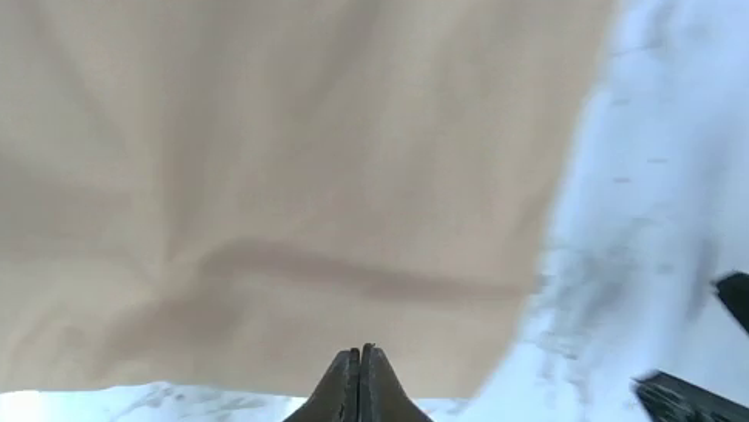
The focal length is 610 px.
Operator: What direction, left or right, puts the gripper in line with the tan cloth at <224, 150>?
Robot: left
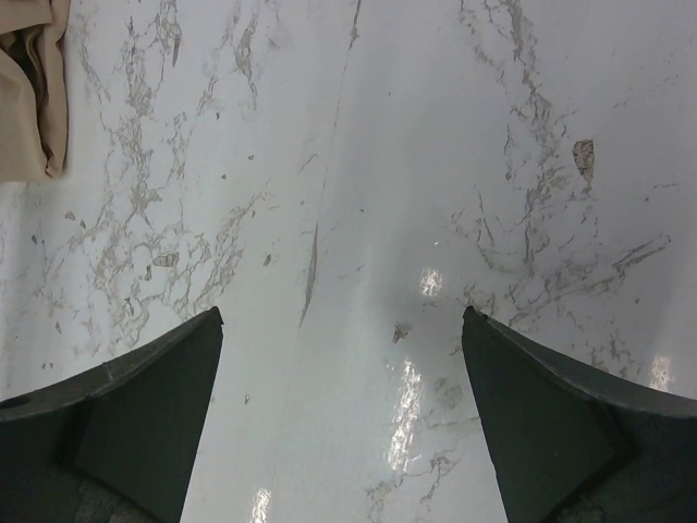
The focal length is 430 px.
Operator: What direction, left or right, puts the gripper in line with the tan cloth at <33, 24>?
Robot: left
